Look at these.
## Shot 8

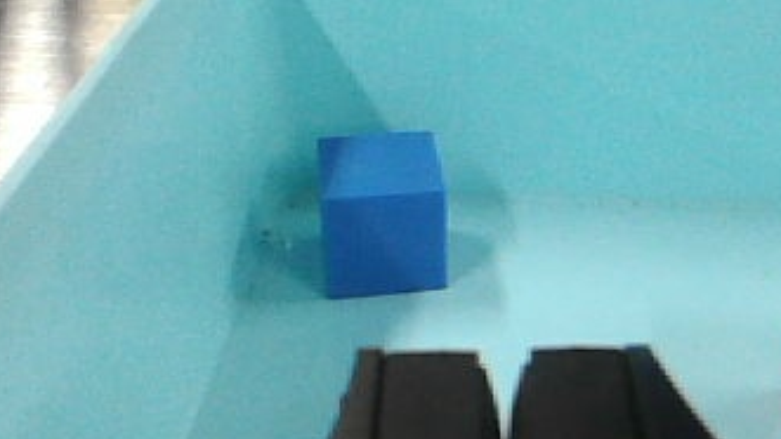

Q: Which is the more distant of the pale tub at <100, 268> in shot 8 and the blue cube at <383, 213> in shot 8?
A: The blue cube
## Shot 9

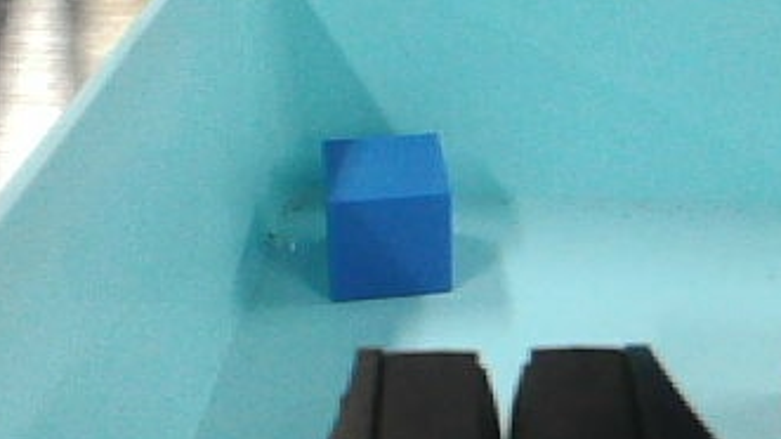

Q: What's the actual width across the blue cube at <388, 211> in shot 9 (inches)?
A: 1.4 inches
